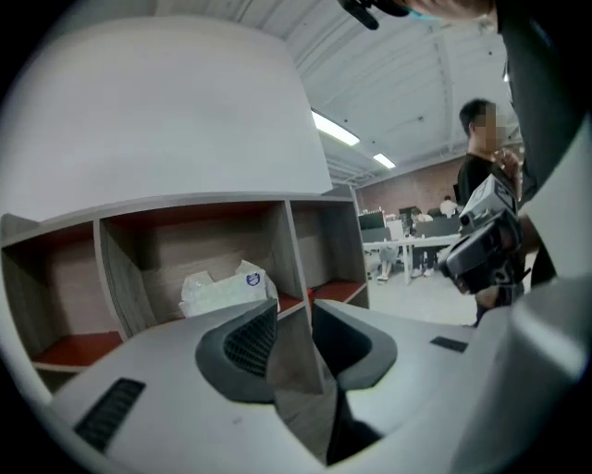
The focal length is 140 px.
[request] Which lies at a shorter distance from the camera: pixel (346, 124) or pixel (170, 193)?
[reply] pixel (170, 193)
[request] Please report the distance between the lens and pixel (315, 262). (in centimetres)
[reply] The depth is 47.0 centimetres.
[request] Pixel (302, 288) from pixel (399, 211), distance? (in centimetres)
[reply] Roughly 568.2 centimetres in a straight line.
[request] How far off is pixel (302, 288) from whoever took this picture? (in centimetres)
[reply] Roughly 26.5 centimetres from the viewpoint.
